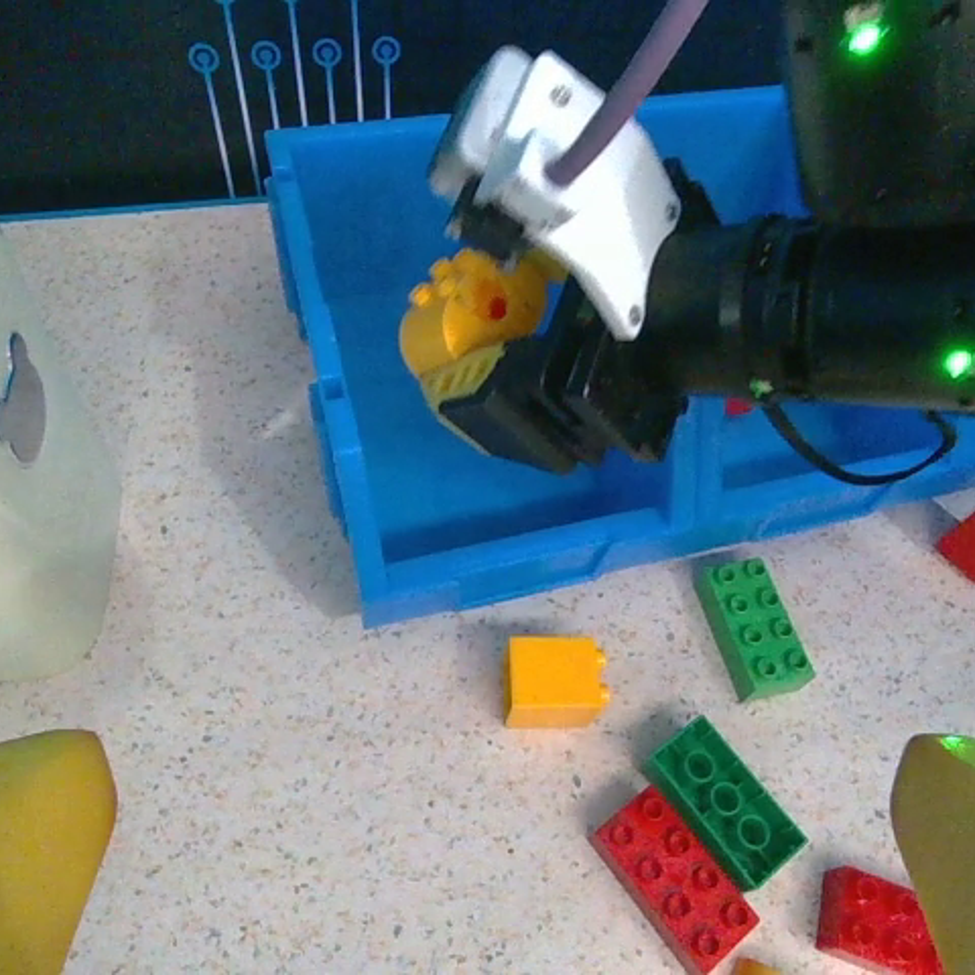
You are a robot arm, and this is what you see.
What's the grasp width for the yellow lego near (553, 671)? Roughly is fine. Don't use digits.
four centimetres
